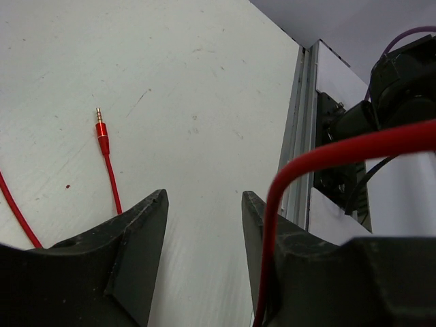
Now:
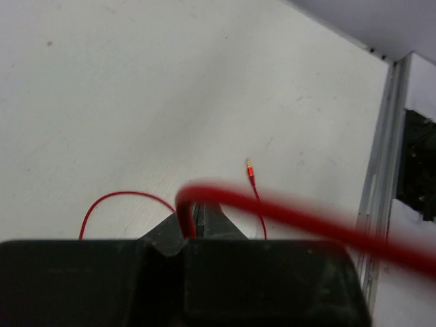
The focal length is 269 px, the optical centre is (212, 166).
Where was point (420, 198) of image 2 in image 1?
[340, 187]
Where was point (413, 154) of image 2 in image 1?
[330, 137]
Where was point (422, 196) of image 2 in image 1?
[342, 185]
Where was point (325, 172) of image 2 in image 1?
[228, 147]
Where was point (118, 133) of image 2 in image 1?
out of view
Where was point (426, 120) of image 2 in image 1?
[337, 105]
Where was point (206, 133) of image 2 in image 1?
[22, 57]
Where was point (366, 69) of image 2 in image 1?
[277, 42]
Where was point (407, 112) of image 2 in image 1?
[318, 94]
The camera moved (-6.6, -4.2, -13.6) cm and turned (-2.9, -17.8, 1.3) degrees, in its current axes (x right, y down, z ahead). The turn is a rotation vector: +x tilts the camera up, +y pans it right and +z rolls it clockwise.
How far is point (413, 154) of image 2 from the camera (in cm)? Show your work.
Same point in image 1: (330, 137)
Lens distortion: small
Corrected for the turn = (330, 137) rotated by (2.9, 17.8, -1.3) degrees = (450, 111)
Disparity in y = 111 - 154 = -43 px
Pixels from centre = 111 - 166 = -55 px
Depth = (focal length × move down - pixels from centre × move ahead) / disparity = (269 × (-4.2) - (-55) × (-13.6)) / (-43) = (-1129.8 - 748) / (-43) = -1877.8 / (-43) = 43.7 cm
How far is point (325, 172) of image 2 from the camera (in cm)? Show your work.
Same point in image 1: (228, 147)
Lens distortion: small
Corrected for the turn = (228, 147) rotated by (2.9, 17.8, -1.3) degrees = (316, 130)
Disparity in y = 130 - 172 = -42 px
Pixels from centre = 130 - 166 = -36 px
Depth = (focal length × move down - pixels from centre × move ahead) / disparity = (269 × (-4.2) - (-36) × (-13.6)) / (-42) = (-1129.8 - 489.6) / (-42) = -1619.4 / (-42) = 38.6 cm
